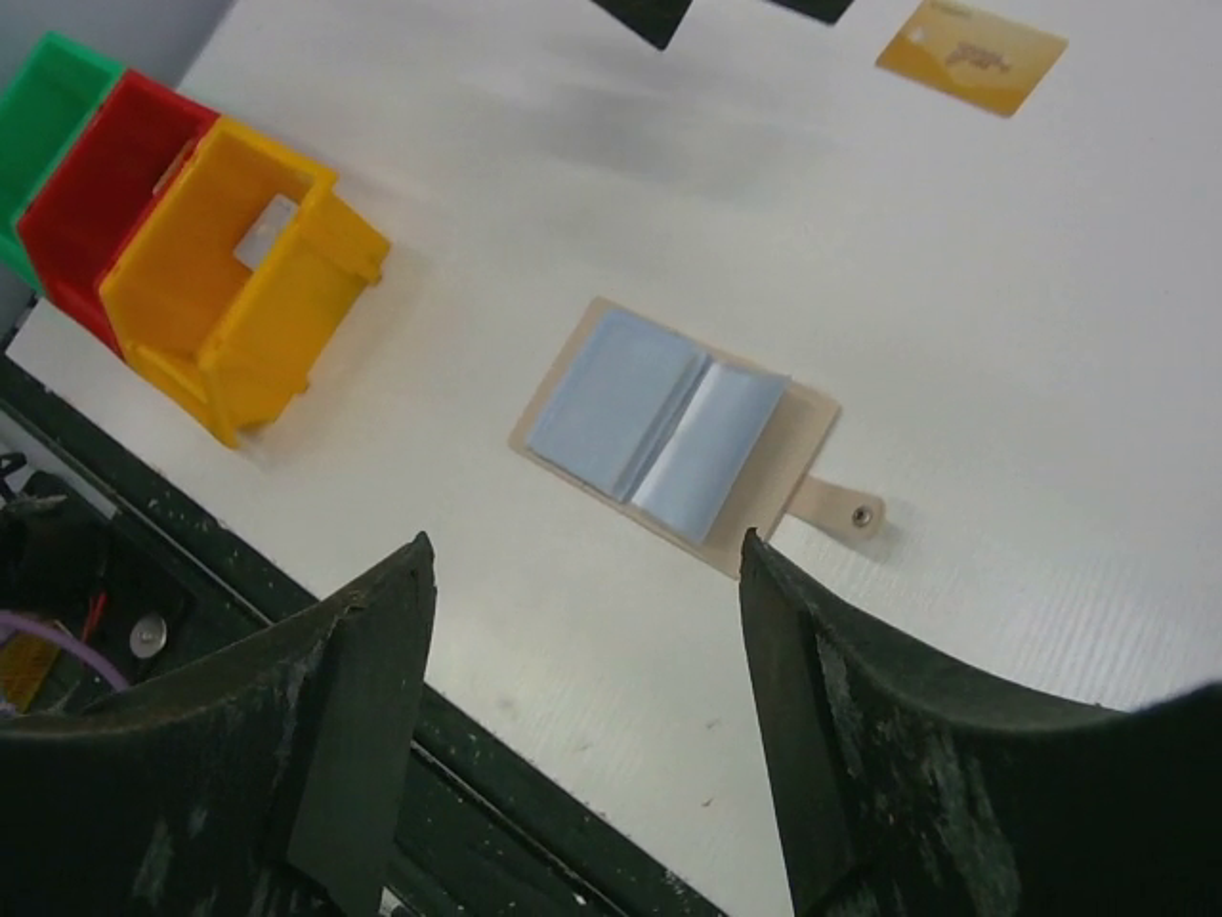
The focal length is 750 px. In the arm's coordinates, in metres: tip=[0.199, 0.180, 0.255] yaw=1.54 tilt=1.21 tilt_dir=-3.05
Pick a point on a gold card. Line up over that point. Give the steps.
Gold card: at (974, 56)
Spot straight below the gripper: (759, 650)
Offset right in the image ≈ 0.145 m
Offset up in the image ≈ 0.315 m
Image right, in the arm's axes = (cos(yaw), sin(yaw)) = (cos(1.54), sin(1.54)) = (0.031, 1.000)
Image up, in the arm's axes = (-sin(yaw), cos(yaw)) = (-1.000, 0.031)
Move = offset right × image right + offset up × image up = 0.145 × (0.031, 1.000) + 0.315 × (-1.000, 0.031) = (-0.311, 0.155) m
Target = tip + move = (0.199, 0.180) + (-0.311, 0.155) = (-0.112, 0.335) m
Length of the move = √((-0.311)² + 0.155²) = 0.347 m
Lined up before moving (within 0.02 m)? 0.347 ≥ 0.02, so no
